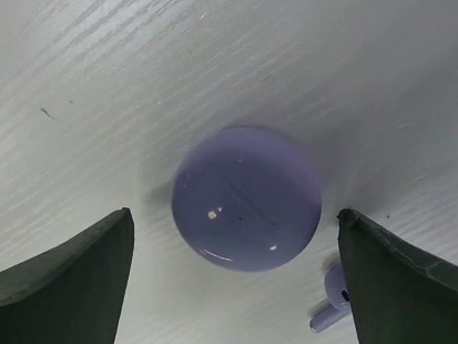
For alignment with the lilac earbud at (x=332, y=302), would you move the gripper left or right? Right.
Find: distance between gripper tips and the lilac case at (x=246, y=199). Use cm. 1.8 cm.
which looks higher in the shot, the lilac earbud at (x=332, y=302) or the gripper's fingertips The gripper's fingertips.
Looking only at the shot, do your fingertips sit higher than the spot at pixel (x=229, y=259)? Yes.
